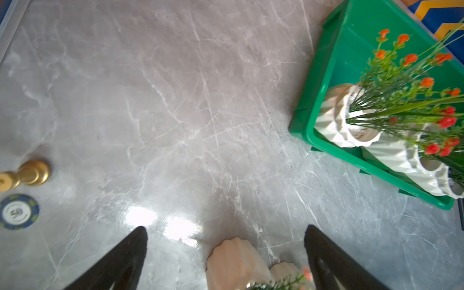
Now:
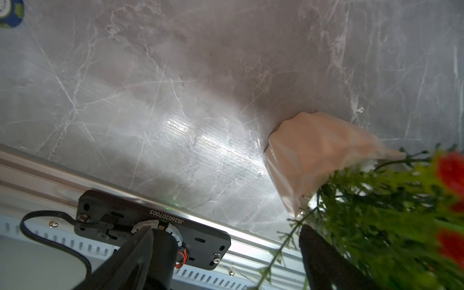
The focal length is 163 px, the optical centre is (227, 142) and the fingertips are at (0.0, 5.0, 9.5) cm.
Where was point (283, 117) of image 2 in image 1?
[214, 245]
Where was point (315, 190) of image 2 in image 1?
out of view
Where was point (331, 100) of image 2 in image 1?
[242, 229]
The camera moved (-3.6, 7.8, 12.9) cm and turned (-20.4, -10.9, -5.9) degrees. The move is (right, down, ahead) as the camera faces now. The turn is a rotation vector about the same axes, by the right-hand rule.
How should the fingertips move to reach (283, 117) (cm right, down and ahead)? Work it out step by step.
In image 1: (214, 245)
Lens distortion: small, but non-square pixels can throw off triangulation
Depth ≈ 17.0 cm
Right of the camera ≈ 5.8 cm
Down from the camera ≈ -2.4 cm
From the fingertips = (right, down, depth) − fingertips = (5.8, -2.4, 17.0) − (0.0, 5.0, 9.5) = (5.8, -7.4, 7.5) cm
Between the fingers? no
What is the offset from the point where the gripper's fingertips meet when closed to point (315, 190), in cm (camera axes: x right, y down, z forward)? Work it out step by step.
In image 1: out of view, so can't triangulate
Depth ≈ 10.6 cm
Right of the camera ≈ 5.8 cm
Down from the camera ≈ 2.9 cm
From the fingertips = (right, down, depth) − fingertips = (5.8, 2.9, 10.6) − (0.0, 5.0, 9.5) = (5.8, -2.1, 1.1) cm
Between the fingers? no
